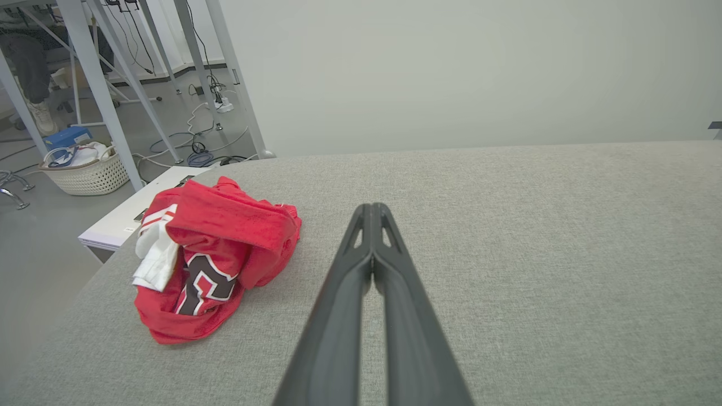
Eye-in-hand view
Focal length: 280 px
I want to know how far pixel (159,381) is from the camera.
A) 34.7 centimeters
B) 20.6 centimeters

B

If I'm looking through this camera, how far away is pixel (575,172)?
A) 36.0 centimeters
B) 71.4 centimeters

A

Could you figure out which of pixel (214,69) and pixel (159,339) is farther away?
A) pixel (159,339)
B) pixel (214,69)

B

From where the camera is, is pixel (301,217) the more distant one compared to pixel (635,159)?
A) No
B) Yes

A

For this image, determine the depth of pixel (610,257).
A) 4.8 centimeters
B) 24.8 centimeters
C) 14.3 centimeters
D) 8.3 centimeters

B

